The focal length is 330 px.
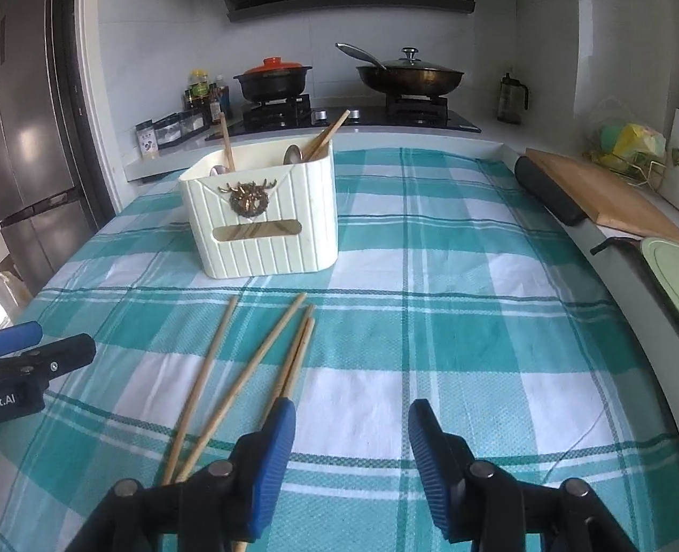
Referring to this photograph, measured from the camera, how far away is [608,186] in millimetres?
404

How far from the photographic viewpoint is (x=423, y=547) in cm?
13.6

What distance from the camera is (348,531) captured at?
0.149 metres

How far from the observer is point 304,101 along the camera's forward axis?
3.215ft

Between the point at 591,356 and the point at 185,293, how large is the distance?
43.0 centimetres

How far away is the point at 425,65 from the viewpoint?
0.758 meters

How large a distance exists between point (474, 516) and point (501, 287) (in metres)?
0.301

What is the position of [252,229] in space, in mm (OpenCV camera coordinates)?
(-89, -49, 329)

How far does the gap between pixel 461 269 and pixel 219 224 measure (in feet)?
0.863

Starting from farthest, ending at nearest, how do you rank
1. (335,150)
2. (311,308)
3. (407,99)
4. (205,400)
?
(407,99) → (335,150) → (311,308) → (205,400)

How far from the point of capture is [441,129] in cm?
74.3

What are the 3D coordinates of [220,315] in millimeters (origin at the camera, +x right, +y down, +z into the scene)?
(-119, 37, 312)

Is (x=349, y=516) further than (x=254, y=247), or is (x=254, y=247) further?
(x=254, y=247)

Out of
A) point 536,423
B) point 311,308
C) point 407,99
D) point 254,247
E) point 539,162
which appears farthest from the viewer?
point 407,99

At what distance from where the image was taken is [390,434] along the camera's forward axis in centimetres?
20.3

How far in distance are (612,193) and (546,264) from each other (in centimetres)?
21.6

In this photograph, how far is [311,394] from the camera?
234 mm

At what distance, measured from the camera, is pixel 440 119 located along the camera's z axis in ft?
2.727

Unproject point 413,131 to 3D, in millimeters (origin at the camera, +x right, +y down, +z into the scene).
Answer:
(168, -346, 709)

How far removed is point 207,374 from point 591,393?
32.9 cm

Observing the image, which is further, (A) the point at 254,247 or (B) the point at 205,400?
(A) the point at 254,247

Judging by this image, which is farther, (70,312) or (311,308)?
(70,312)
